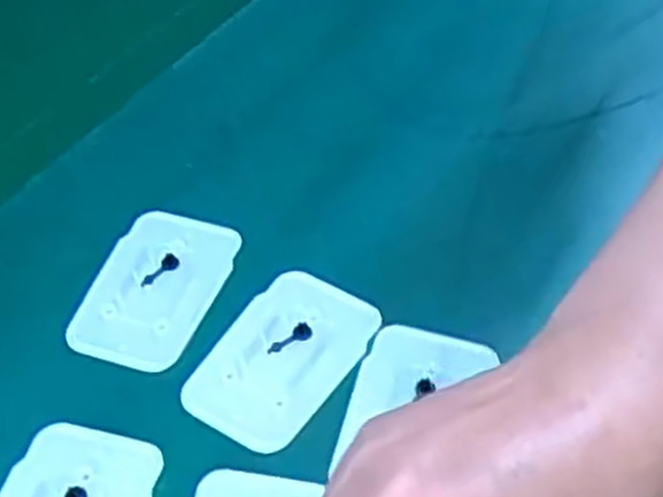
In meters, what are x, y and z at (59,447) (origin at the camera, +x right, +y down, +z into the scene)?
(-0.087, 0.064, 0.293)

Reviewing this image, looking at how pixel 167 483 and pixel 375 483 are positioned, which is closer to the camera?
pixel 375 483

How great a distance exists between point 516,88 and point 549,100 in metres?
0.017

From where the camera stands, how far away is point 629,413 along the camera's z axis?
0.204m

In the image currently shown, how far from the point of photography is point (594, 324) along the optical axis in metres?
0.229

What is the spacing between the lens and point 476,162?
38.7 cm

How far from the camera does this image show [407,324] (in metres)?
0.325

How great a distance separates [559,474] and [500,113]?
9.42 inches

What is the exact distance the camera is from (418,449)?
0.206 m

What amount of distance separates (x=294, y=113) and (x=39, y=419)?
181 mm

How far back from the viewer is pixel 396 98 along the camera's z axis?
1.386ft

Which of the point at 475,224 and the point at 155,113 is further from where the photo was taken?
the point at 155,113

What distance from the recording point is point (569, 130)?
396mm

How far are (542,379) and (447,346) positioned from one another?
10.0 cm

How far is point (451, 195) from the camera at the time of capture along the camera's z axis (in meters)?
0.375

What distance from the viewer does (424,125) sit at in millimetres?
411

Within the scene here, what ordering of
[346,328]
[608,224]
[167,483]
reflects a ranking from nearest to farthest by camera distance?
1. [167,483]
2. [346,328]
3. [608,224]

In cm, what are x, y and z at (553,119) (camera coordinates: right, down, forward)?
(9.9, -5.7, 40.1)

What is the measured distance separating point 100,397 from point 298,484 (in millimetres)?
75

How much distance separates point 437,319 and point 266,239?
0.247 ft

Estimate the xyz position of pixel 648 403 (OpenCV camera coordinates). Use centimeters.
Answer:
(7.3, 3.6, 20.7)

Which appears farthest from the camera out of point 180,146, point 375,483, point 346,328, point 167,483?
point 180,146

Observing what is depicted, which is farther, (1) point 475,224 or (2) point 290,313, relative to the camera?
(1) point 475,224
